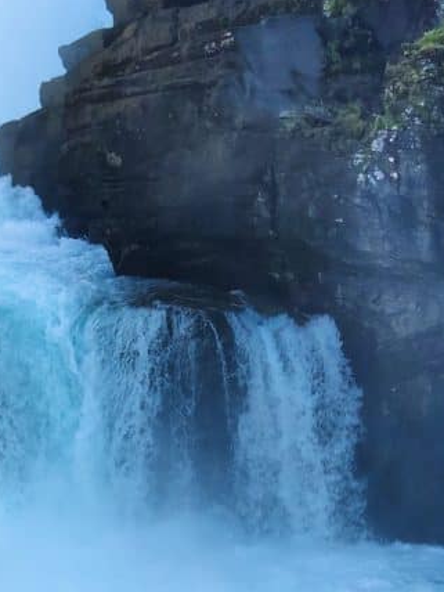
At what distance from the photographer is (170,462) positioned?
70.8ft

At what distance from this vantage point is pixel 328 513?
22.2 metres

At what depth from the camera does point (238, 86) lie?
923 inches

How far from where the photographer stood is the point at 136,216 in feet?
80.1

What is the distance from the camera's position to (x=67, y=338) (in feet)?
70.5

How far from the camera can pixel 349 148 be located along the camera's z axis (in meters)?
22.1

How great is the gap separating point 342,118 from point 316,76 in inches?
61.7

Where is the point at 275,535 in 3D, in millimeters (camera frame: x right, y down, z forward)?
(835, 3688, 21914)

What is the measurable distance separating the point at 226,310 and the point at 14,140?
22.2 ft

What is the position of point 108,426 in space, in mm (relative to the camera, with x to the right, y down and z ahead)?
(-1691, 1945, 21302)

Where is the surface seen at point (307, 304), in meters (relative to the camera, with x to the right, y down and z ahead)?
(1.36, 0.15, 22.93)

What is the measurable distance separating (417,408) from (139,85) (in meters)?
7.23

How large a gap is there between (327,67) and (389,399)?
5607mm

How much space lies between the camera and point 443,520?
22.4m

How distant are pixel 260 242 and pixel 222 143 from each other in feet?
5.60

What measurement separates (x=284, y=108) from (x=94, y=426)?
5999 mm

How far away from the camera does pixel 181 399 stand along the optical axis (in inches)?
848

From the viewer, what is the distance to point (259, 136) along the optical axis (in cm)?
2310
